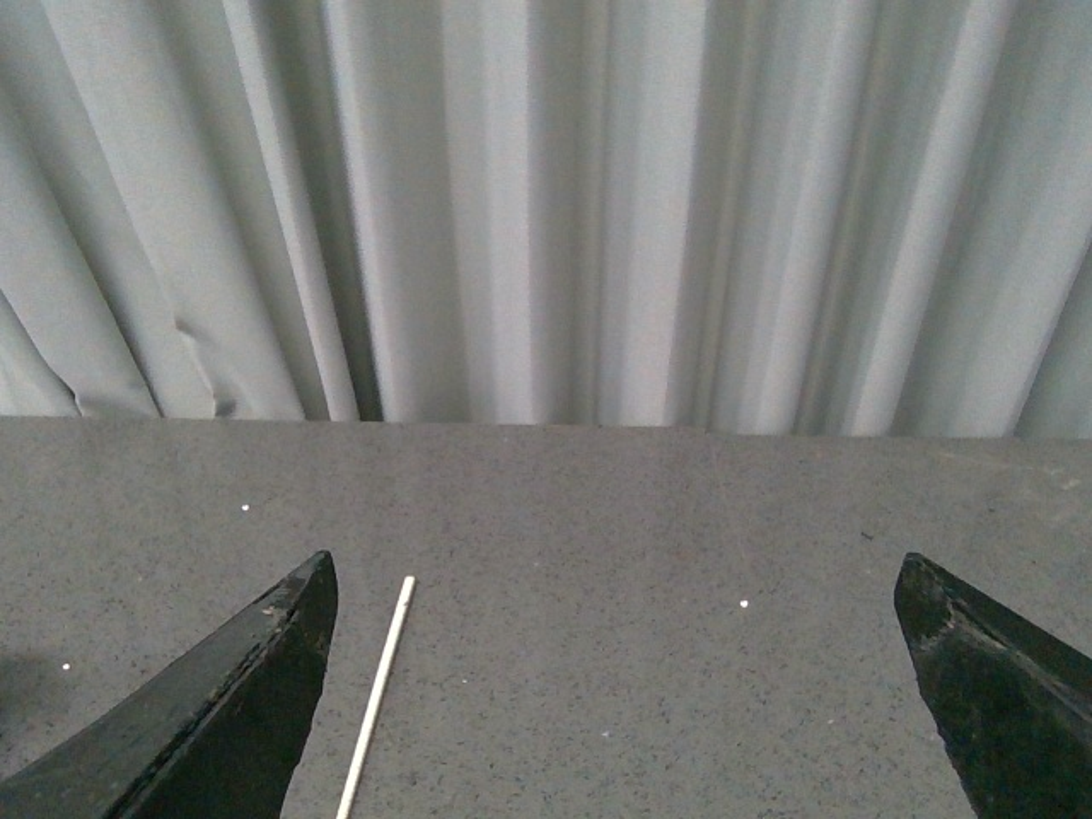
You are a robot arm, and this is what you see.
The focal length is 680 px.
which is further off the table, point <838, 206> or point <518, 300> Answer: point <838, 206>
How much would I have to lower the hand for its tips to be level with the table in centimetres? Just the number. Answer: 28.8
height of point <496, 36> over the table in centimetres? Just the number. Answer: 34.9
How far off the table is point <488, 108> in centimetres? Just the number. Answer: 29.5
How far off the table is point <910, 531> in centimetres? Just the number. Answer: 0.0
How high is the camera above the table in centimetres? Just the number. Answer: 35.8
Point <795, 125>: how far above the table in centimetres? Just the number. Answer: 28.3
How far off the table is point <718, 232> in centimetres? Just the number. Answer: 18.7
